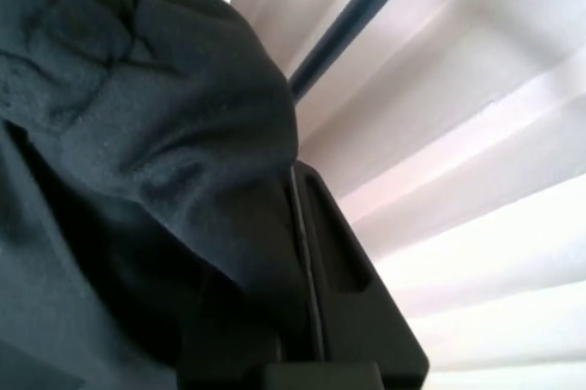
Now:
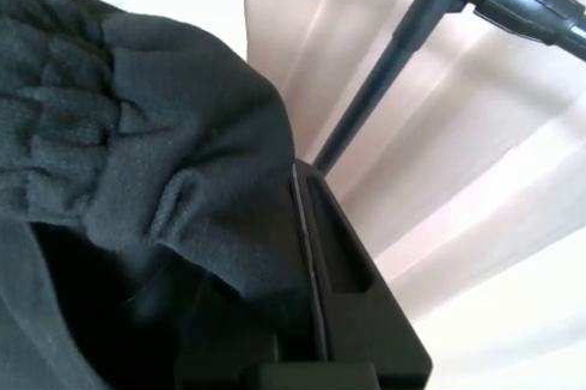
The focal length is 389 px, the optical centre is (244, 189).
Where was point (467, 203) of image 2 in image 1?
[434, 157]
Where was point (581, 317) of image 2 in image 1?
[520, 278]
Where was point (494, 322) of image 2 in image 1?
[437, 277]
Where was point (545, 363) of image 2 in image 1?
[477, 317]
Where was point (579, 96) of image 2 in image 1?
[576, 49]
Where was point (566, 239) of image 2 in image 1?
[524, 202]
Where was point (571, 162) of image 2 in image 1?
[549, 122]
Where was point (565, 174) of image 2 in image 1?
[540, 134]
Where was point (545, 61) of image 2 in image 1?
[550, 5]
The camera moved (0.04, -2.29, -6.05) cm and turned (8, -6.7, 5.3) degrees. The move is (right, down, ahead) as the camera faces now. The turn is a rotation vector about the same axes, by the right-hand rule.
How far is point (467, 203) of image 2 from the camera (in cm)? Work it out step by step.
Same point in image 1: (434, 157)
Lens distortion: small
Without the rotation = (434, 157) rotated by (-8, 6.7, -5.3) degrees = (491, 190)
Shift in x = 491 - 467 = 24 px
Pixels from centre = 491 - 244 = 247 px
Depth = (focal length * move right - pixels from centre * move ahead) / shift = (389 * 0.04 - 247 * (-6.05)) / 24 = (15.56 - (-1494.35)) / 24 = 1509.91 / 24 = 62.9 cm
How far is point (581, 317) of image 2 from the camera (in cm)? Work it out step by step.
Same point in image 1: (520, 278)
Lens distortion: too large to triangulate
Estimated depth: about 63.5 cm
